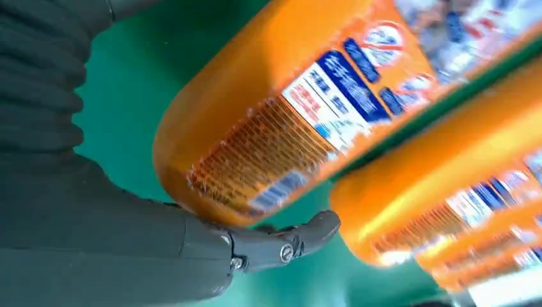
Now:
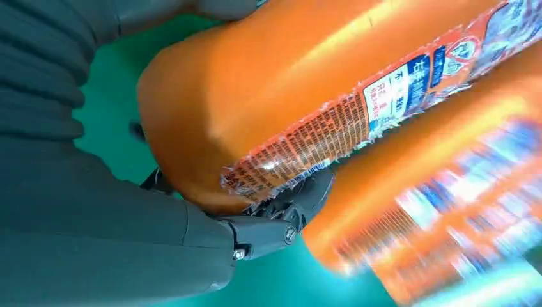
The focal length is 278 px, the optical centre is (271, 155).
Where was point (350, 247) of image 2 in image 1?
[389, 244]
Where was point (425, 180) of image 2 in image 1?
[481, 177]
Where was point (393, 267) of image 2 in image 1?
[439, 260]
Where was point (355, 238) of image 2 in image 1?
[395, 236]
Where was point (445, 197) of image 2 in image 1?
[506, 196]
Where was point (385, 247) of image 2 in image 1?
[428, 243]
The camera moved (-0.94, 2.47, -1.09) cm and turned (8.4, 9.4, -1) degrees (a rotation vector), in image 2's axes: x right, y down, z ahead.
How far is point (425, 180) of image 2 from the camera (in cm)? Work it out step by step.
In image 1: (481, 177)
Lens distortion: small
With the camera's turn undone = (481, 177) rotated by (-8.4, -9.4, 1) degrees = (420, 218)
Shift in y = 218 − 180 = 38 px
Pixels from centre = 218 − 155 = 63 px
Depth = (focal length × move down − pixels from centre × move ahead) / shift = (278 × 2.47 − 63 × (-1.09)) / 38 = (686.66 − (-68.67)) / 38 = 755.33 / 38 = 19.9 cm
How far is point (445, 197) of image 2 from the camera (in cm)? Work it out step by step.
In image 1: (506, 196)
Lens distortion: small
With the camera's turn undone = (506, 196) rotated by (-8.4, -9.4, 1) degrees = (442, 235)
Shift in y = 235 − 197 = 38 px
Pixels from centre = 235 − 155 = 80 px
Depth = (focal length × move down − pixels from centre × move ahead) / shift = (278 × 2.47 − 80 × (-1.09)) / 38 = (686.66 − (-87.2)) / 38 = 773.86 / 38 = 20.4 cm
